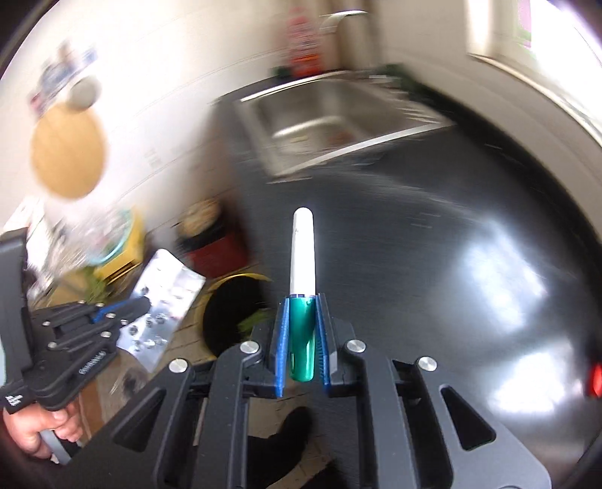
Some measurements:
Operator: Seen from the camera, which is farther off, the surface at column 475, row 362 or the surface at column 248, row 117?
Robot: the surface at column 248, row 117
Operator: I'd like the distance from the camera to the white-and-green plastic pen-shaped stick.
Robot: approximately 124 millimeters
